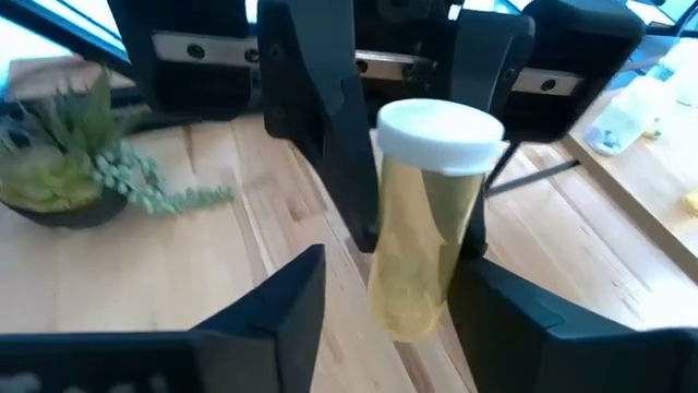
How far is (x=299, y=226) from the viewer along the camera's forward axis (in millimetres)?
389

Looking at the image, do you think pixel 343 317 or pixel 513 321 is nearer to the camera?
pixel 513 321

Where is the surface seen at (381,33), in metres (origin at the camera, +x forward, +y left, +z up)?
(0.124, -0.009, 0.057)

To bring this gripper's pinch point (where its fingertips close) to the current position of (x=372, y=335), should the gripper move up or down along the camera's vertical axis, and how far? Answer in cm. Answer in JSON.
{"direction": "down", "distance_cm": 11.3}

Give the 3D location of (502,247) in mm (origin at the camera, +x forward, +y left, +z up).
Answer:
(415, -172, -60)

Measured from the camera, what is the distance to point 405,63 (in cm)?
12.6

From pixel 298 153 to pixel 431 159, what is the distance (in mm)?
392

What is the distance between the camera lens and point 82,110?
0.302 meters

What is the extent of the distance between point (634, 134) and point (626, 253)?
0.704 ft

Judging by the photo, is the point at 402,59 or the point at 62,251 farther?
the point at 62,251

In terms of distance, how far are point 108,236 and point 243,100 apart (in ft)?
0.966

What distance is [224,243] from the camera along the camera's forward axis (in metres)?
0.363

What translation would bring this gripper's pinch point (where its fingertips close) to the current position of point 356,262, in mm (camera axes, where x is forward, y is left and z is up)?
(265, 11, -51)

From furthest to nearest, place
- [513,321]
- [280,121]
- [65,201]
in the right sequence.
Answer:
1. [65,201]
2. [280,121]
3. [513,321]

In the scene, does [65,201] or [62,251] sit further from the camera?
[62,251]

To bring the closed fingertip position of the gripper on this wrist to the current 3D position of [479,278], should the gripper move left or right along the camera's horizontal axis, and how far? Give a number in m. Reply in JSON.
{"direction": "right", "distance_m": 0.018}

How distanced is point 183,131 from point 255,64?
14.11 inches

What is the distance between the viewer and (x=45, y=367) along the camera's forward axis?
0.115 feet

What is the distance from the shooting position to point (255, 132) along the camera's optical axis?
46.1cm

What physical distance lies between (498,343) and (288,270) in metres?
0.049

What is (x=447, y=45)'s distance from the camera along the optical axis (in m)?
0.121

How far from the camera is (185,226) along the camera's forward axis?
1.204 ft

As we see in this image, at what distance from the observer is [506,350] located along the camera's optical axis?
0.228 feet

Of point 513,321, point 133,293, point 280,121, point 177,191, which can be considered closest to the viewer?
point 513,321

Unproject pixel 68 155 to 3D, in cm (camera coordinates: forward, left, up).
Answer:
(30.3, 25.1, 3.5)

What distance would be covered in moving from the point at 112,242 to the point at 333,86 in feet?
1.127

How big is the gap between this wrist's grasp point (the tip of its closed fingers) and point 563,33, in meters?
0.104
